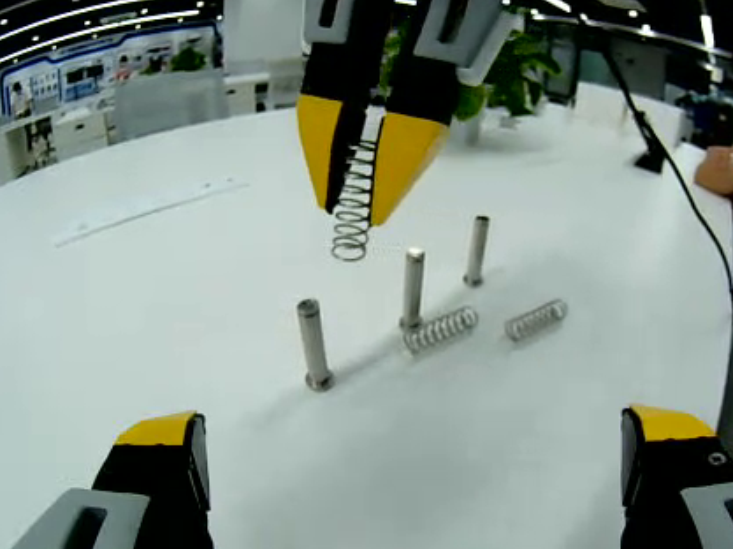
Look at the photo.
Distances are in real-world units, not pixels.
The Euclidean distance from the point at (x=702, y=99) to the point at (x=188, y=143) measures 4.999 metres.
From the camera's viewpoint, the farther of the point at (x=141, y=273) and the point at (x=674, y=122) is the point at (x=674, y=122).
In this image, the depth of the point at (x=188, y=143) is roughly 0.734 metres.
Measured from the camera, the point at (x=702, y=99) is 2.659 metres away.
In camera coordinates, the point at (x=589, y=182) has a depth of 0.542 metres.
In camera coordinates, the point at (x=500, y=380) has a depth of 0.214 metres.
